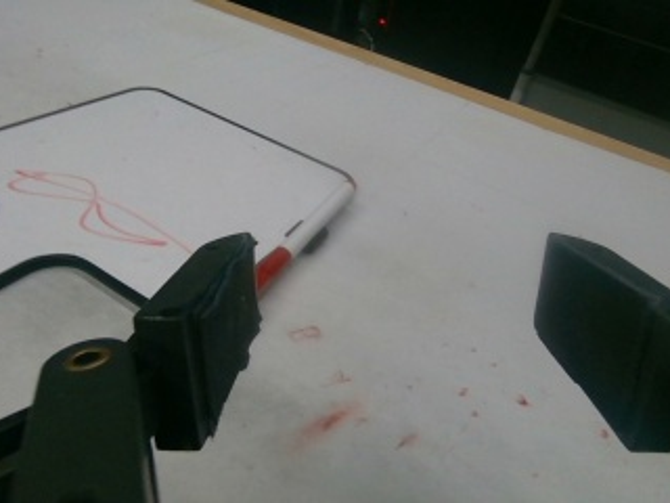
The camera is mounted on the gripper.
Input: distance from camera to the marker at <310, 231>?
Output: It's roughly 26.4 cm from the lens.
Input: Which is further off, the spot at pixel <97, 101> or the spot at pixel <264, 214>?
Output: The spot at pixel <97, 101> is the more distant one.
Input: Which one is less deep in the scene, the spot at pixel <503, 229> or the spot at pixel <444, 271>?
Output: The spot at pixel <444, 271>, by the look of it.
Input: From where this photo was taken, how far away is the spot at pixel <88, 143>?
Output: Roughly 29.9 cm from the viewpoint.
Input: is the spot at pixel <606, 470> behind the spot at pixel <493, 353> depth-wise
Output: No
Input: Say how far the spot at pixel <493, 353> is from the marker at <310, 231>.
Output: About 11.9 cm.
